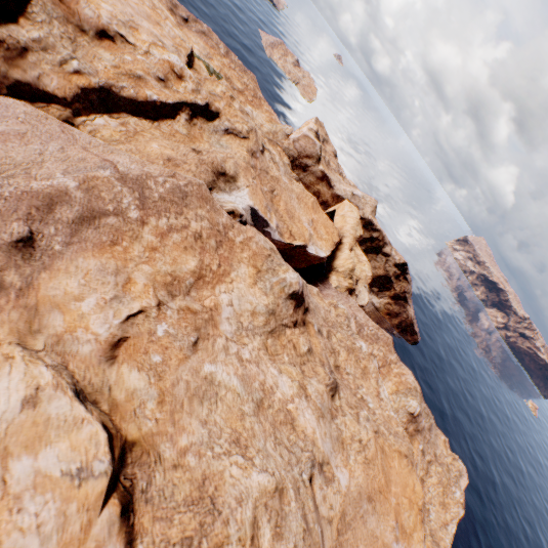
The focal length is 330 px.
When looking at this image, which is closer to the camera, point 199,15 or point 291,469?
point 291,469

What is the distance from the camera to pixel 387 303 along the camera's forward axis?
233 feet

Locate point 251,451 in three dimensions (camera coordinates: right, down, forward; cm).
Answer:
(-121, 932, 1698)

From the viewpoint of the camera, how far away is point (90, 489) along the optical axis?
11462 millimetres

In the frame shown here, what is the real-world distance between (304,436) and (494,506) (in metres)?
70.8

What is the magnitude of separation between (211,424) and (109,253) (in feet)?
35.4

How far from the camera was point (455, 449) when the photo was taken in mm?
65636

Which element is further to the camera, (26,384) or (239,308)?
(239,308)

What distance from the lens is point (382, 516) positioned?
23036 millimetres

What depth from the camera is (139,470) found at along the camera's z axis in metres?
13.9

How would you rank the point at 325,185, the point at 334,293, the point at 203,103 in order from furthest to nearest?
the point at 325,185
the point at 334,293
the point at 203,103

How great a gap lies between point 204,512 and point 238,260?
55.8ft

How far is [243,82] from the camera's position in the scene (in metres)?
58.3

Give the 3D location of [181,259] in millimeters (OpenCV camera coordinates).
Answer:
(-6160, -948, 21593)

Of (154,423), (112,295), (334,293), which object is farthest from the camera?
(334,293)

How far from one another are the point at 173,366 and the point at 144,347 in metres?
1.97

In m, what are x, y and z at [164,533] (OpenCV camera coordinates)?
(-4.43, 10.44, 12.79)

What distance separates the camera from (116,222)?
18.4m

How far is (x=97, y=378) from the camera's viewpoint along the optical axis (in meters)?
14.6

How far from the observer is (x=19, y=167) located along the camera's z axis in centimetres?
1675

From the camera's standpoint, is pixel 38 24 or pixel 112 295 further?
pixel 38 24

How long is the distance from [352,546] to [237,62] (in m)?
67.9

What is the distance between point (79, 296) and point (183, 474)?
9.73 m
